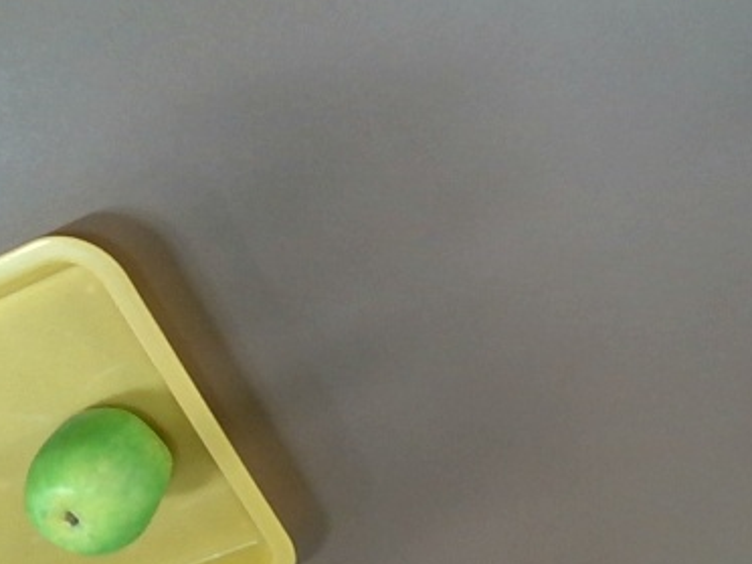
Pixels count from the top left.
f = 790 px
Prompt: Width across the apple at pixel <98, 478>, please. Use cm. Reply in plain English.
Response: 7.3 cm or so.

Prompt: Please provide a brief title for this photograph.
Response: Green Fruit on a Yellow Tray

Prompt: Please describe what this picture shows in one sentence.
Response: The picture shows a green, fruit-like object resting in a partly visible yellow tray on a plain gray surface.

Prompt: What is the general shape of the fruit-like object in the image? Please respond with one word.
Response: Round

